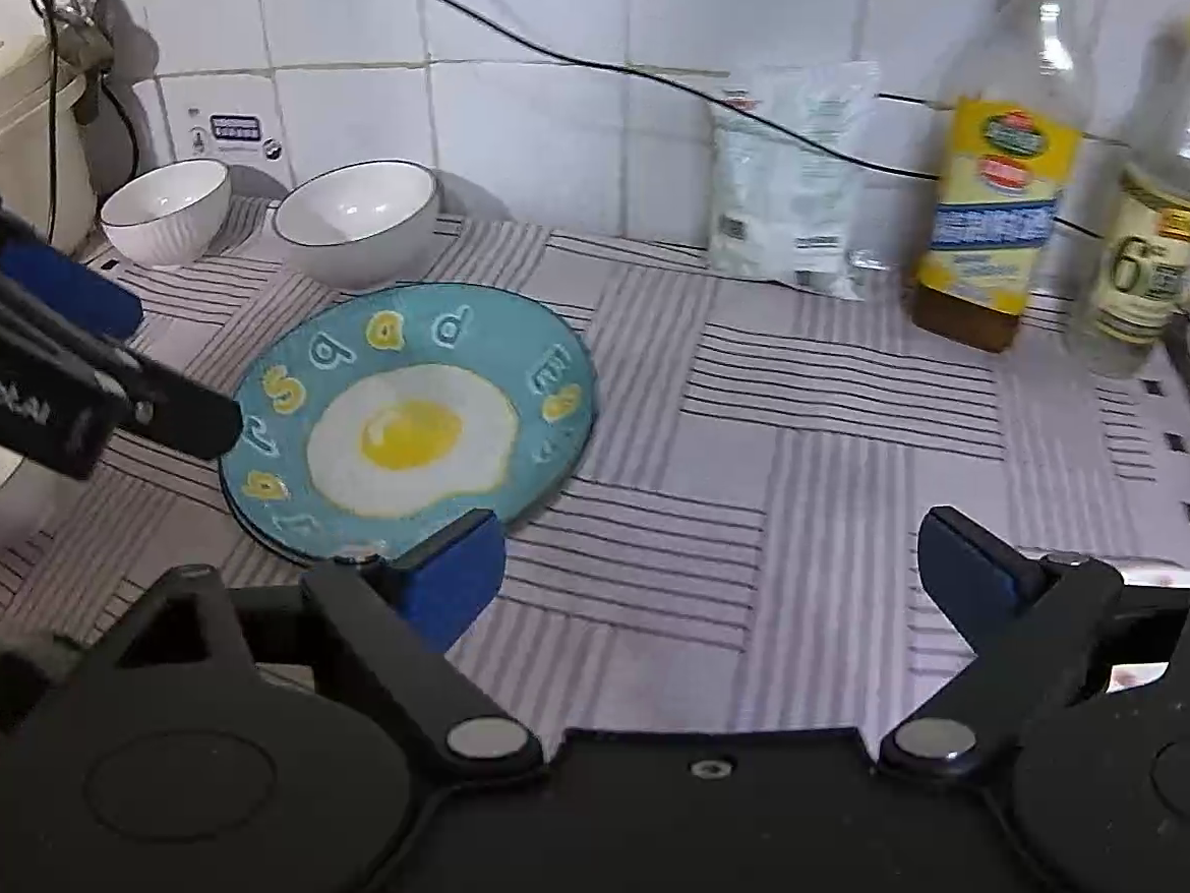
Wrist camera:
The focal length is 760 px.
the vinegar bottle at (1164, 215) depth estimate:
38.2 cm.
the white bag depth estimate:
45.5 cm.
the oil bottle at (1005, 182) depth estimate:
40.4 cm.
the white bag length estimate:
13.8 cm.
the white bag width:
9.3 cm.
